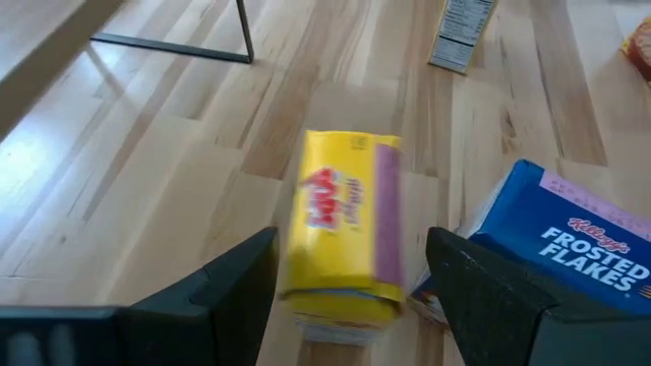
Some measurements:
<question>From this vantage point, how far off is the yellow box near (x=341, y=203)?</question>
<answer>~116 millimeters.</answer>
<question>please estimate depth for point (x=258, y=63)</question>
<answer>~338 millimeters.</answer>
<question>Point (x=328, y=194) — depth?</question>
<answer>~118 millimeters.</answer>
<question>Which of point (x=475, y=228) and point (x=490, y=266) is at the greater distance from the camera?</question>
<answer>Point (x=475, y=228).</answer>
<question>Give me the range from the camera to point (x=609, y=224).</question>
<answer>~116 millimeters.</answer>
